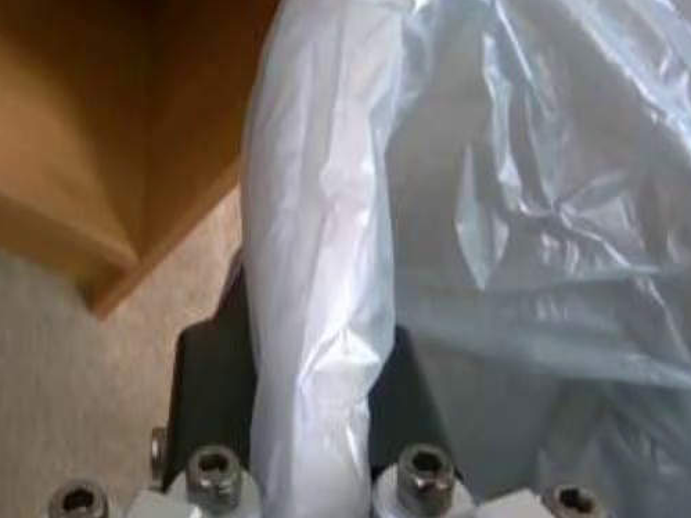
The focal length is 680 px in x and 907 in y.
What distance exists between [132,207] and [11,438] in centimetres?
13.9

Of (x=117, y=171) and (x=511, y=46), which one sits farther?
(x=117, y=171)

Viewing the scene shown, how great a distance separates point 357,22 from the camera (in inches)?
5.16

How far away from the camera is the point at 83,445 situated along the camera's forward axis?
1.437 ft

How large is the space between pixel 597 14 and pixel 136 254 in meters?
0.332

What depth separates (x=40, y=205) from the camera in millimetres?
391

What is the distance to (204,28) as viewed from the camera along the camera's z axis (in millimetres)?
458

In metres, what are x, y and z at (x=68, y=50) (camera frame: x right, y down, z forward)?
(-0.190, -0.109, 0.445)

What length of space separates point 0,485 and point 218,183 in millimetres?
196

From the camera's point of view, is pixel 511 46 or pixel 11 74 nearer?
pixel 511 46

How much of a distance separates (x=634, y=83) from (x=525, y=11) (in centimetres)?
2.9

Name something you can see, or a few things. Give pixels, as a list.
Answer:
- bag [317,464]

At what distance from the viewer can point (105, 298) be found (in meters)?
0.461

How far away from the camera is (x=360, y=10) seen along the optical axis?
0.133 m

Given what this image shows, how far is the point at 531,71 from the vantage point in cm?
17.3

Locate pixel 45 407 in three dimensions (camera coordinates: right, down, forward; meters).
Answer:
(-0.201, 0.075, 0.425)

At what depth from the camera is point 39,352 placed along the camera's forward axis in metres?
0.433
